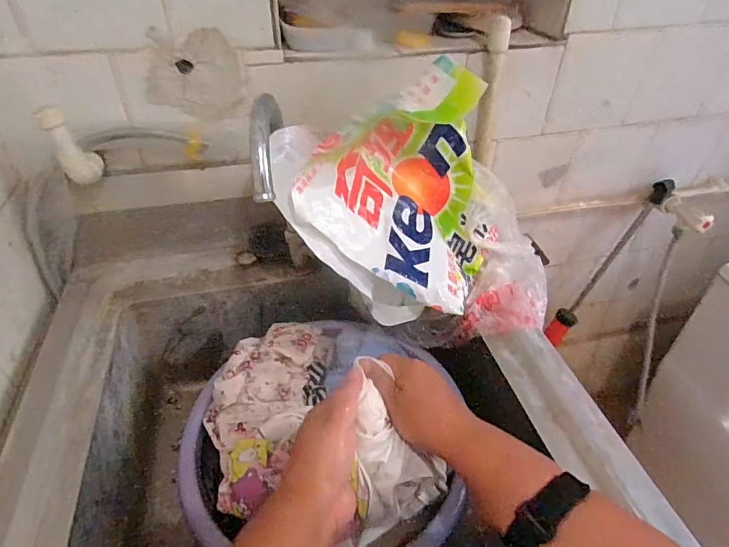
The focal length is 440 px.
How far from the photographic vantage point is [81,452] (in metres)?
0.429

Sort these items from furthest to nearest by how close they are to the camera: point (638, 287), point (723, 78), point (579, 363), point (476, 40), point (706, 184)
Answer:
1. point (579, 363)
2. point (638, 287)
3. point (706, 184)
4. point (723, 78)
5. point (476, 40)

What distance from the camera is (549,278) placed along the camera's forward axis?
0.943m

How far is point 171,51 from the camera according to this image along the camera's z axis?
20.75 inches

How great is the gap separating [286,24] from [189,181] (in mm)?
245

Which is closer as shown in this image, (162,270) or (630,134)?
(162,270)

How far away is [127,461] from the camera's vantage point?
0.533 m

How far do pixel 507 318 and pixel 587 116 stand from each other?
0.387 meters

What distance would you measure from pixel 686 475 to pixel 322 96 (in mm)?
1086

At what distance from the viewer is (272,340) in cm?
59.1

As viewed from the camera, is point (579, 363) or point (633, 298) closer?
point (633, 298)

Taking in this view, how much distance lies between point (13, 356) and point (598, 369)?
1208 millimetres

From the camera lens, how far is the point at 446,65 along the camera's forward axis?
1.741ft

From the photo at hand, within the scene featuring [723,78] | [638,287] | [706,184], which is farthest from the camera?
[638,287]

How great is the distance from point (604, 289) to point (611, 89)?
21.44 inches

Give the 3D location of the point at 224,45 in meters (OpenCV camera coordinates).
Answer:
(-0.169, -0.275, 0.537)

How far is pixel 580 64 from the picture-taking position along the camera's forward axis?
63.8 centimetres

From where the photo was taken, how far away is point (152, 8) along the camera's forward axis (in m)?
0.500

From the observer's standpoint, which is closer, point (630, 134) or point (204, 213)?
point (204, 213)

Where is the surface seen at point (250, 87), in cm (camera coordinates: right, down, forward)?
(-14.5, -23.8, 56.7)

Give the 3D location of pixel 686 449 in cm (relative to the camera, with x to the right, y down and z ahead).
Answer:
(68.9, 37.7, 95.0)

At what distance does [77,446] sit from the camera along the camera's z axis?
43.1cm

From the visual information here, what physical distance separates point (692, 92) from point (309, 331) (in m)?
0.704
